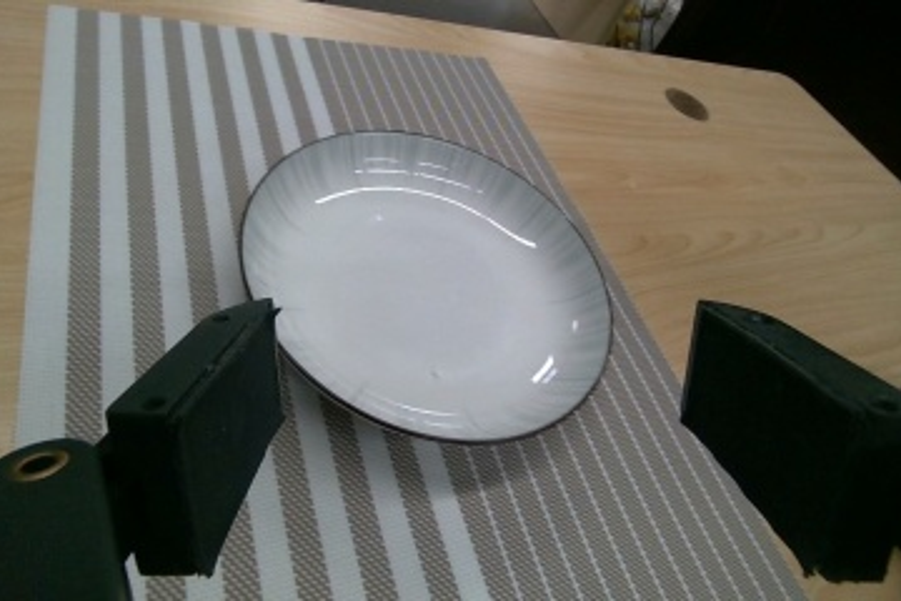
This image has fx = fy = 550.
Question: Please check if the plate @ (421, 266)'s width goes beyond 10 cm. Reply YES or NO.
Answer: YES

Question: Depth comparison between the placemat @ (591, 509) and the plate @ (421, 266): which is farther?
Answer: The plate

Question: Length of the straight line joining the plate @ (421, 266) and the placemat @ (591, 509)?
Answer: 0.142 m

